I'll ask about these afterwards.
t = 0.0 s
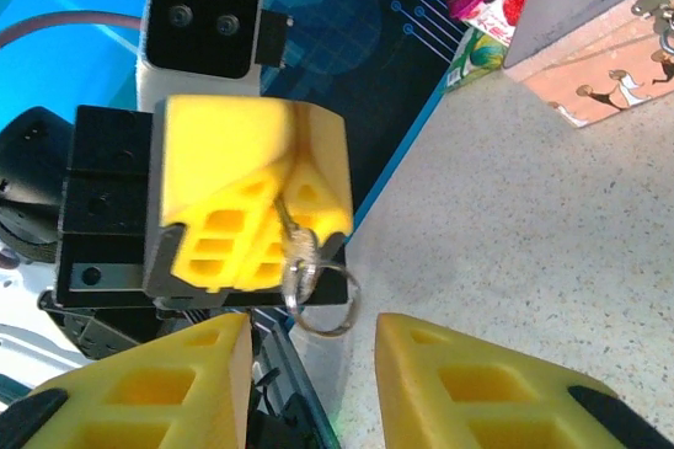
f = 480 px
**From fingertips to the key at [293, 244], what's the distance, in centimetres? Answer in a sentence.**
It's 1.9 cm.

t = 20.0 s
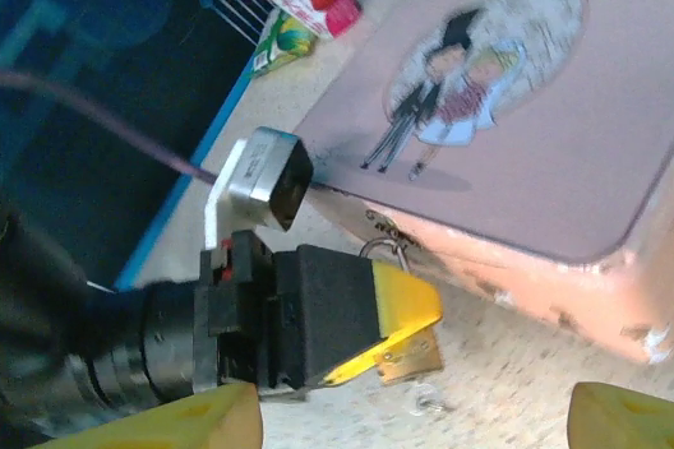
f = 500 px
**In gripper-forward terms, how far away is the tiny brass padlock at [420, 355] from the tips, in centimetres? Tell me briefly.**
Around 11.0 cm to go.

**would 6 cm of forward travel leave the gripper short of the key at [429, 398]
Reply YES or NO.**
YES.

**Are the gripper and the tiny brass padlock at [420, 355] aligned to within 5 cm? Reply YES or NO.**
NO.

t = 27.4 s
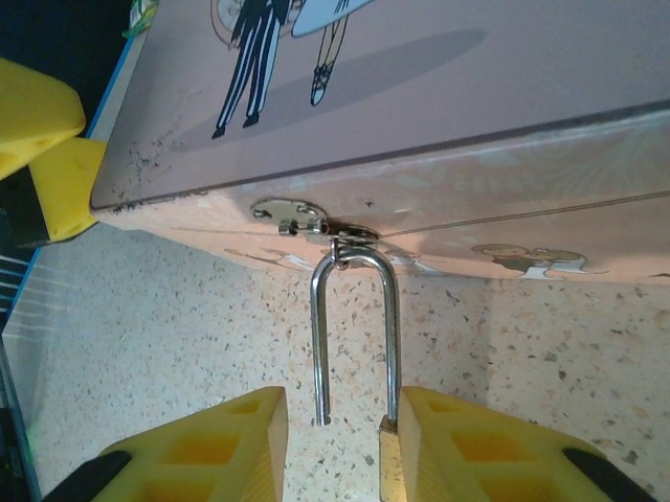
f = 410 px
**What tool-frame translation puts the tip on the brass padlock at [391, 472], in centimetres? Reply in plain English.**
To get to the brass padlock at [391, 472]: 1.5 cm to the right, 3.8 cm down and 1.1 cm forward.

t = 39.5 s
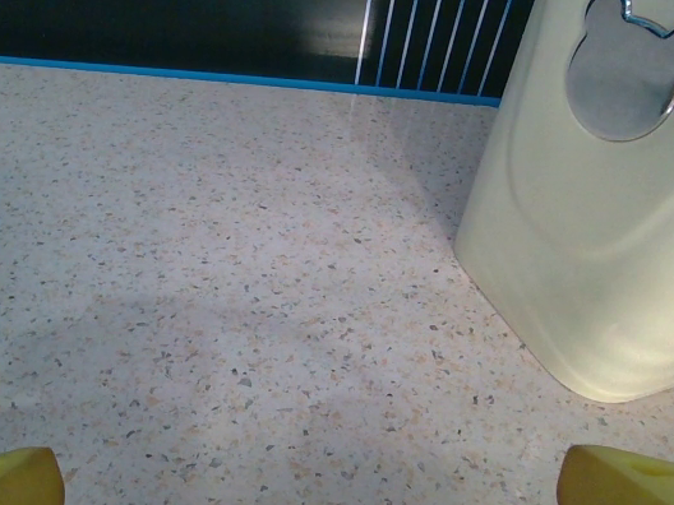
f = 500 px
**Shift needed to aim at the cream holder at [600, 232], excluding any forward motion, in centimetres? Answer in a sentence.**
I'd say 10.5 cm to the right and 1.2 cm up.

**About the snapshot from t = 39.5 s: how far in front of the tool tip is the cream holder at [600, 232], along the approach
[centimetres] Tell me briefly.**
About 10.0 cm.

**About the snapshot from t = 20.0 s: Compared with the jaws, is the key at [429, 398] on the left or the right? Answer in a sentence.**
That's right.

